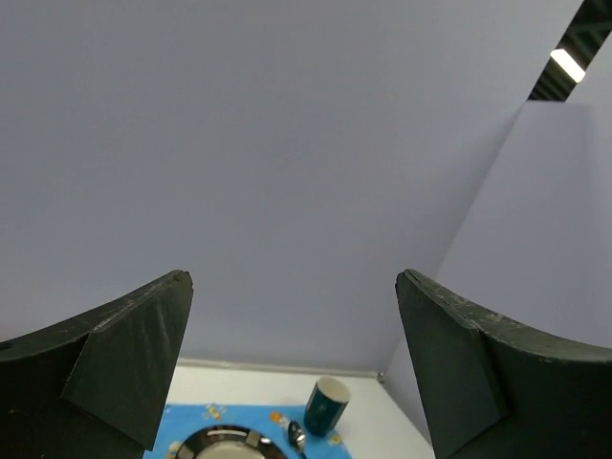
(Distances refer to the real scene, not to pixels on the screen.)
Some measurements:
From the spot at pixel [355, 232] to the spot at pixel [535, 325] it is 0.47 m.
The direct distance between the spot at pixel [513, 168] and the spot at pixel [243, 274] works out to 0.76 m.
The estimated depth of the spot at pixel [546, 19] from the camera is 0.92 m.
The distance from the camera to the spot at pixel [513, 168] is 0.99 m.
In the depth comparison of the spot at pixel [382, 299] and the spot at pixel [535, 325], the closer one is the spot at pixel [535, 325].
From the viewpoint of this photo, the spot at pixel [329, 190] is 0.87 m away.
